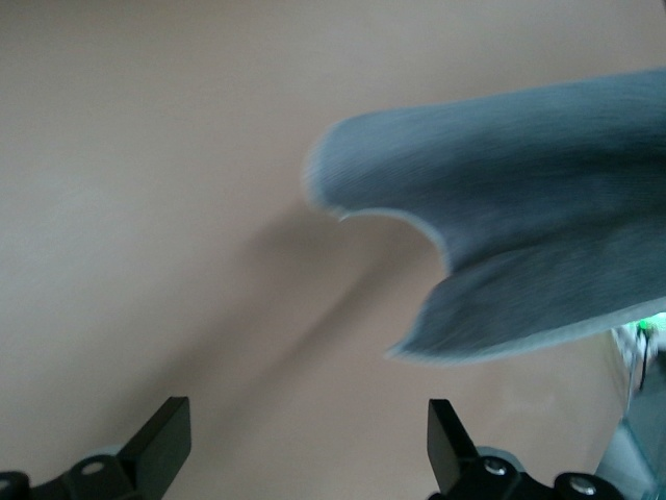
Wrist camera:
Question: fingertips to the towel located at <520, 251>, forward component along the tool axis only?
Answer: 101 millimetres in the pointing direction.

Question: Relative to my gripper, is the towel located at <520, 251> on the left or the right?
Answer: The answer is right.

